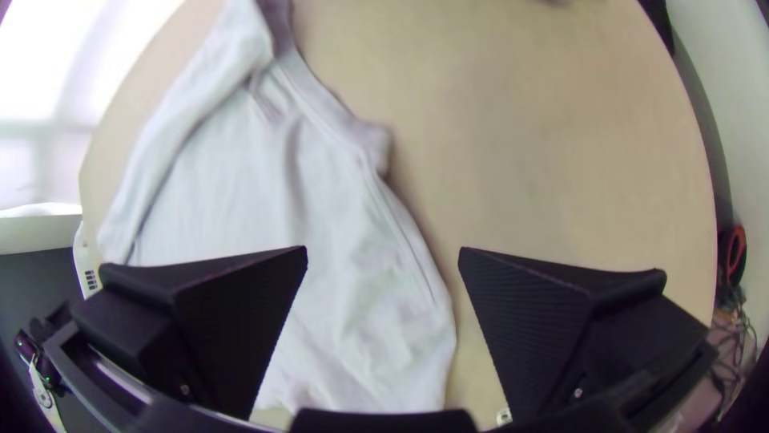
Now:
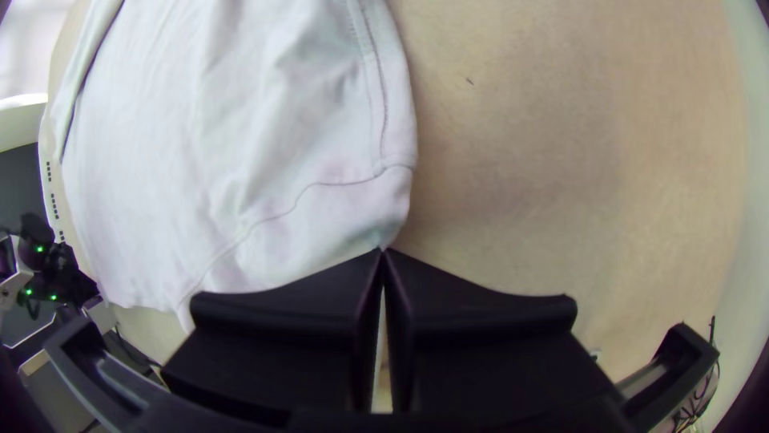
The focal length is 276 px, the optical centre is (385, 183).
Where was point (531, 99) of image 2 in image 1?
[505, 244]
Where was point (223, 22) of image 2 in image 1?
[292, 215]
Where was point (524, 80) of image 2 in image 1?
[499, 234]
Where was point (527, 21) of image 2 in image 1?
[497, 193]
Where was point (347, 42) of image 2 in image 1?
[390, 241]
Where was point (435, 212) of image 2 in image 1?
[460, 318]
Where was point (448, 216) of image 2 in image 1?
[468, 319]
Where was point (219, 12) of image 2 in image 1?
[285, 206]
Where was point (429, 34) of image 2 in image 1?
[438, 221]
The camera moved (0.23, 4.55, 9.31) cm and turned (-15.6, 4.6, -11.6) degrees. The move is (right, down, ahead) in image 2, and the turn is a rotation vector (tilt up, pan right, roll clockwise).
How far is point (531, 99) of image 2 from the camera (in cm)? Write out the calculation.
Same point in image 1: (505, 244)
Lens distortion: too large to triangulate
Depth by eye ≈ 10.7 cm
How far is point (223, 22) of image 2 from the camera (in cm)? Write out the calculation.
Same point in image 1: (292, 215)
Lens distortion: too large to triangulate
Depth by eye ≈ 12.3 cm
